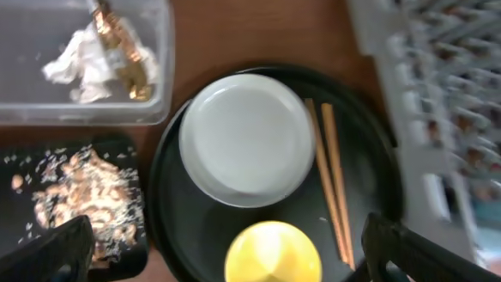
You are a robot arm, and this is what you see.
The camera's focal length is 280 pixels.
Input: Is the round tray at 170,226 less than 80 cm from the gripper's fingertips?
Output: Yes
